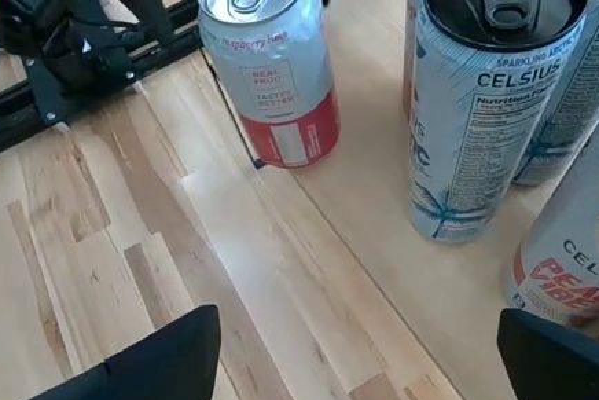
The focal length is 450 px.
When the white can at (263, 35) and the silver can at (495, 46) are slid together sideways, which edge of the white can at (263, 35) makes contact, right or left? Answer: right
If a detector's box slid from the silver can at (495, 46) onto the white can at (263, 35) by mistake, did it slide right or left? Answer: left
